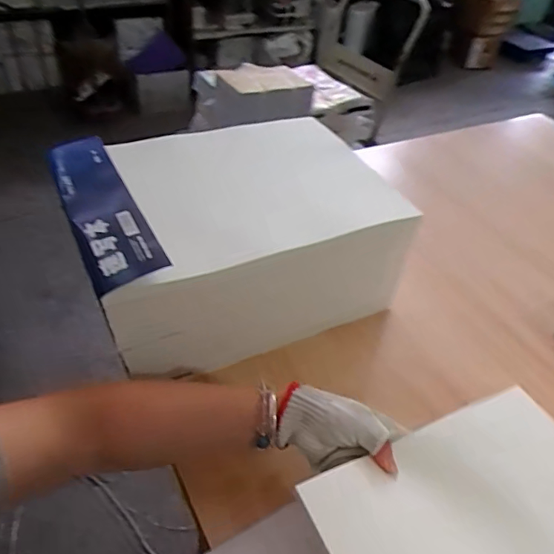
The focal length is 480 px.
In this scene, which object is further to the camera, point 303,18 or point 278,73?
point 303,18

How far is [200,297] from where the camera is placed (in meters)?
0.472

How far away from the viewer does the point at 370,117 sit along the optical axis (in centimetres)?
201.0

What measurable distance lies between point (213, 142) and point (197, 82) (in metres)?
1.494

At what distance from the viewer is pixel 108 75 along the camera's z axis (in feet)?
7.469

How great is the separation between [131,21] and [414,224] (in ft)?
7.633

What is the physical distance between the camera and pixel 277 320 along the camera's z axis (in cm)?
55.9

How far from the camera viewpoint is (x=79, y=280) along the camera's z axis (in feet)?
5.655

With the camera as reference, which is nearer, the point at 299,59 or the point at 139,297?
the point at 139,297

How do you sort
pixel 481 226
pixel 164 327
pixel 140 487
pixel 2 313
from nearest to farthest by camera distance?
pixel 164 327 → pixel 481 226 → pixel 140 487 → pixel 2 313

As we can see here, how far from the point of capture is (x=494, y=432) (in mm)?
477

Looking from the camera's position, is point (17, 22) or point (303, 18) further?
point (303, 18)

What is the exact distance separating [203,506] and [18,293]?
1459 millimetres

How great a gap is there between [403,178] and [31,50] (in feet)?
6.496

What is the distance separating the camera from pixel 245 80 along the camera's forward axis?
1.774m

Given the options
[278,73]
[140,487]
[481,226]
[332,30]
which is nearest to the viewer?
[481,226]

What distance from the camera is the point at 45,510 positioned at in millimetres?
1156

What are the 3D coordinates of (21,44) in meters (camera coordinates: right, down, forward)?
(-1.163, -1.059, 2.204)

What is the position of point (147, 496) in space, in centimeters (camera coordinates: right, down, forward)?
(-31.6, 53.5, 118.2)

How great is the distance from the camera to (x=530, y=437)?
48.7 centimetres

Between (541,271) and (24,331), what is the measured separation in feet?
4.969

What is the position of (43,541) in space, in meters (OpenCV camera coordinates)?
(-0.540, 0.612, 1.121)

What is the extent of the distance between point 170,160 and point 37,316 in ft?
4.091
